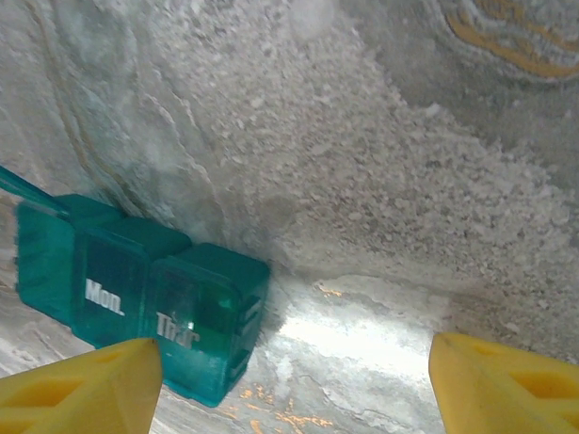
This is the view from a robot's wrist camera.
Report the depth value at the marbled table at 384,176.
9.6 cm.

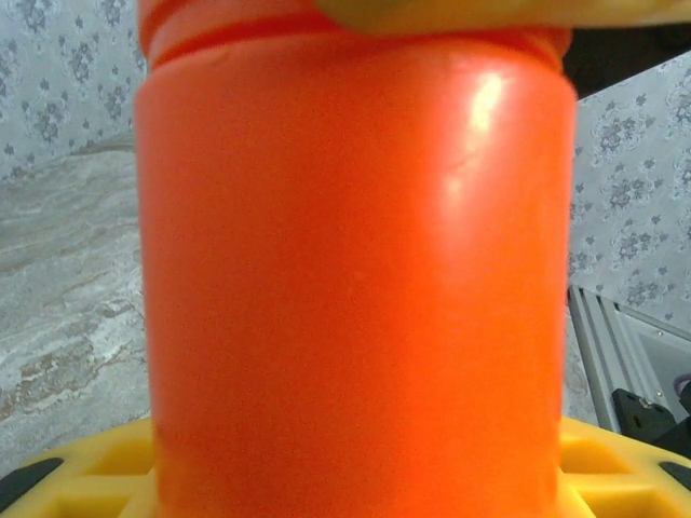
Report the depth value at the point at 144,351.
35.4 cm.

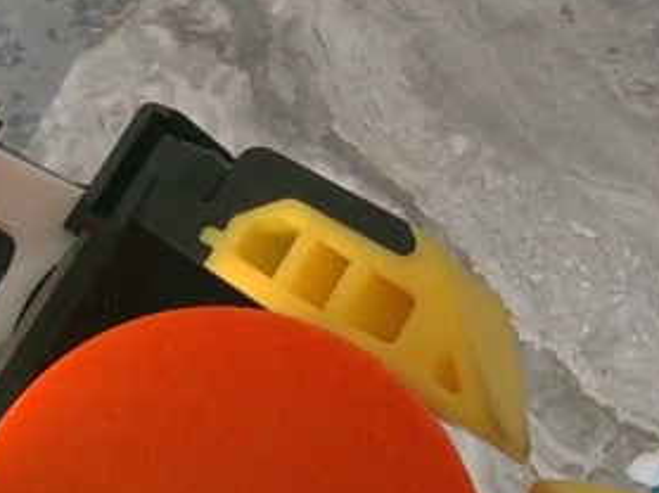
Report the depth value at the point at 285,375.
8.4 cm.

